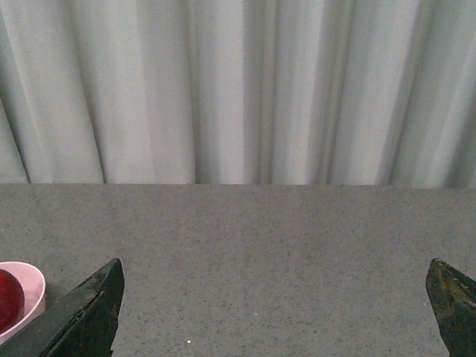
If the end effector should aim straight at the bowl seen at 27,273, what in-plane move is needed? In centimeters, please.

left by 26.4 / down by 24.7

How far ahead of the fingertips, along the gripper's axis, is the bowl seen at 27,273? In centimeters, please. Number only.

25.5

